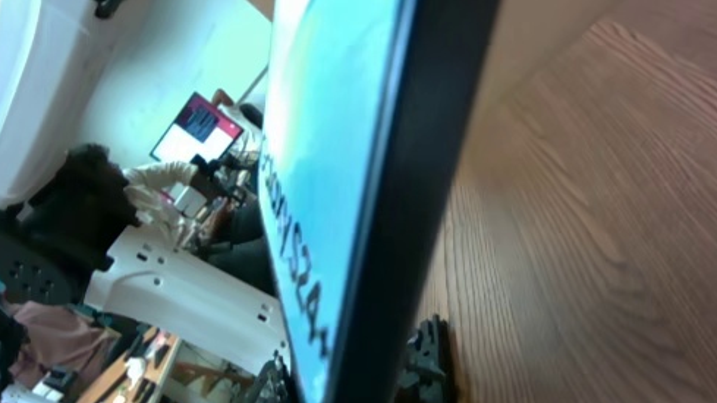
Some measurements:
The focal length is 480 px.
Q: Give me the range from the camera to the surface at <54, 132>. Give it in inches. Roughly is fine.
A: 11 inches
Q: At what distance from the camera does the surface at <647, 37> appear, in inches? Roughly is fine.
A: 26 inches
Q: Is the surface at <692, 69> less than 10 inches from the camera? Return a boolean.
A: false
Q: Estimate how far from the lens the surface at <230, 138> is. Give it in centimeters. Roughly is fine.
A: 296 centimeters
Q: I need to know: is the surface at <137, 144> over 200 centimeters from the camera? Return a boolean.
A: true
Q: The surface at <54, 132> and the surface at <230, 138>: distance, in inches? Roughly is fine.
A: 110 inches
